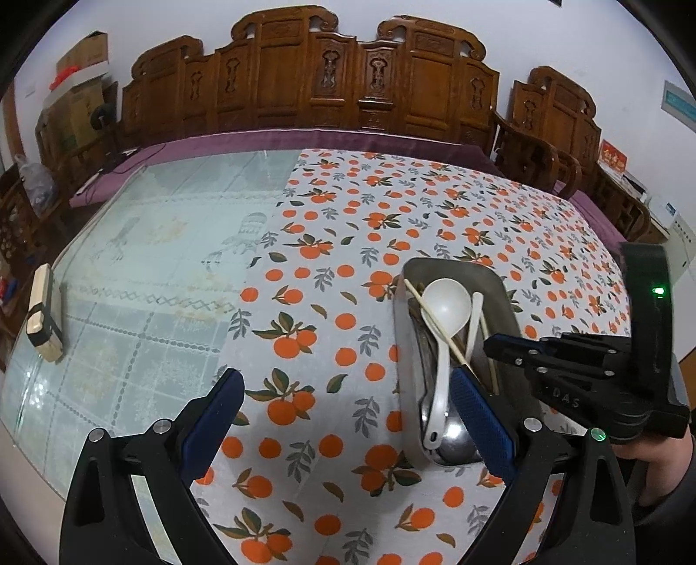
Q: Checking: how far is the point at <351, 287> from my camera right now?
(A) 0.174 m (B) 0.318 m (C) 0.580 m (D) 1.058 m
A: B
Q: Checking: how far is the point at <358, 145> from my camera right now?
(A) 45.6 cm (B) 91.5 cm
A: B
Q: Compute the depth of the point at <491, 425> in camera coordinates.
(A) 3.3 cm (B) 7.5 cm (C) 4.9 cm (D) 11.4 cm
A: B
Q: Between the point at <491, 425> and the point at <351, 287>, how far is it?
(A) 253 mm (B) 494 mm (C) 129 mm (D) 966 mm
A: A
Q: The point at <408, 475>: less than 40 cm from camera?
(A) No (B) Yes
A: B
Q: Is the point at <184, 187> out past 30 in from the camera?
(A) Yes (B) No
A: B
